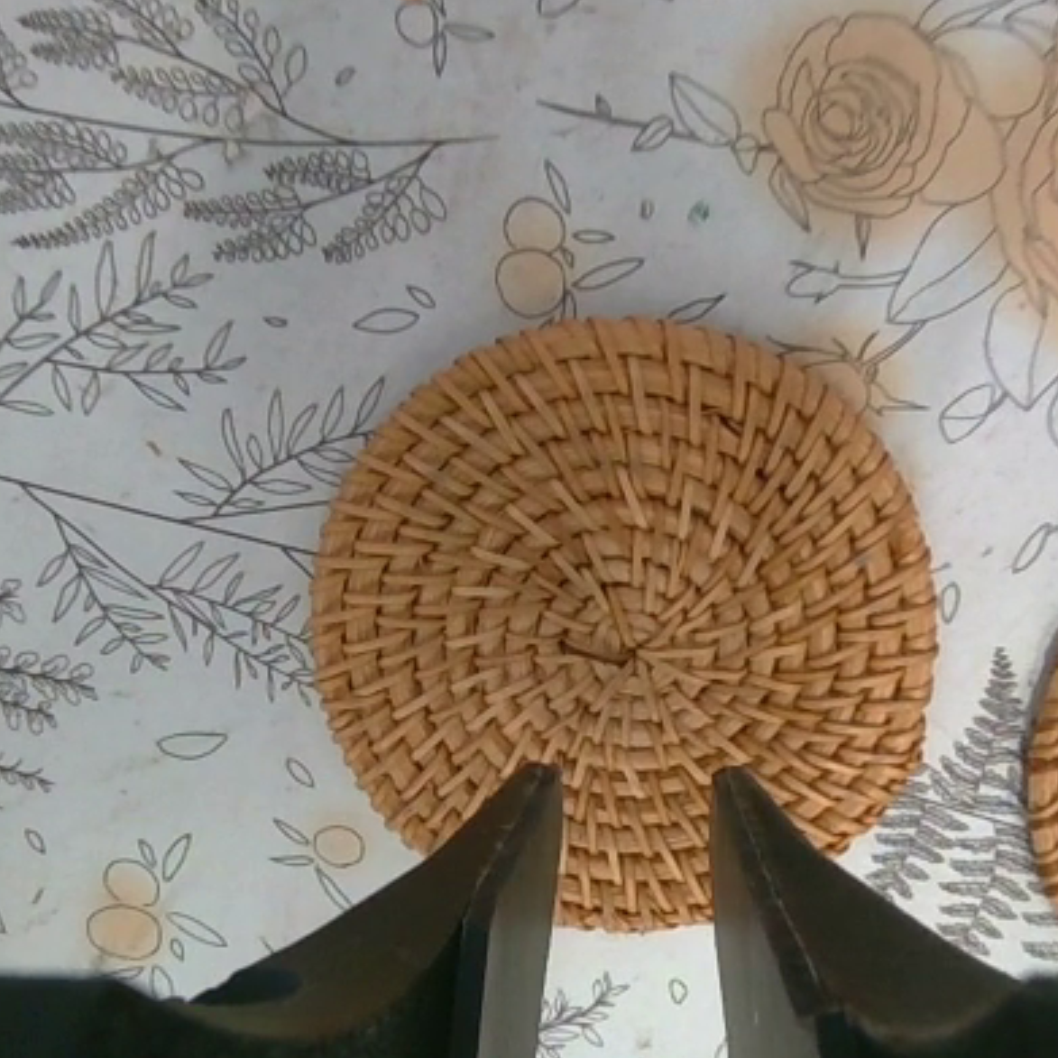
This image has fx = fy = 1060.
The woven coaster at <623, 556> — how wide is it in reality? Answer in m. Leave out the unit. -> 0.095
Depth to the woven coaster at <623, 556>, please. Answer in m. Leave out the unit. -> 0.159
